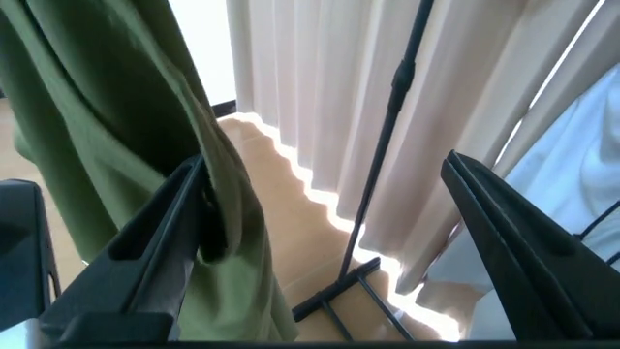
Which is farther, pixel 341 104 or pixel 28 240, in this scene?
pixel 341 104

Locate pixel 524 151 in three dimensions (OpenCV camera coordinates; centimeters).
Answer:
(36.2, -4.0, 52.4)

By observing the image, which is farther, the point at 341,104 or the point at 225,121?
the point at 225,121

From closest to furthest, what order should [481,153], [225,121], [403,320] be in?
[481,153]
[403,320]
[225,121]

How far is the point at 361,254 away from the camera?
3.800 ft

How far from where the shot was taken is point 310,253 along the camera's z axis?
1.215m

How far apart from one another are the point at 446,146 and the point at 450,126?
58 millimetres

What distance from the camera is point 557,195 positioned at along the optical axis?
473 mm

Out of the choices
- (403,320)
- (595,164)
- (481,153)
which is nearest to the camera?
(595,164)

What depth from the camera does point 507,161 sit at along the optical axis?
1.793 ft

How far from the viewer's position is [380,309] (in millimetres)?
1031

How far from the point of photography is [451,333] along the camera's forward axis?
0.976 meters

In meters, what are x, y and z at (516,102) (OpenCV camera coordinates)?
(0.346, -0.122, 0.520)

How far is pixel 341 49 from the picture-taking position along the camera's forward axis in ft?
2.832

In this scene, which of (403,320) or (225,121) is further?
(225,121)

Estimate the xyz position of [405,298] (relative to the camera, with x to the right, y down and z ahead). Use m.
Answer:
(0.320, 0.412, 1.046)

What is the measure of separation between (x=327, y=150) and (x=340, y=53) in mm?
393

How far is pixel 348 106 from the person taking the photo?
100.2 centimetres

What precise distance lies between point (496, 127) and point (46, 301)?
2.254ft

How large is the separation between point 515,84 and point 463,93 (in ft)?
0.356

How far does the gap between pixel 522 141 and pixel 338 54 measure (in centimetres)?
53.1

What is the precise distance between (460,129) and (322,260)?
0.727 m

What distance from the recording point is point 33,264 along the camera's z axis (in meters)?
0.314
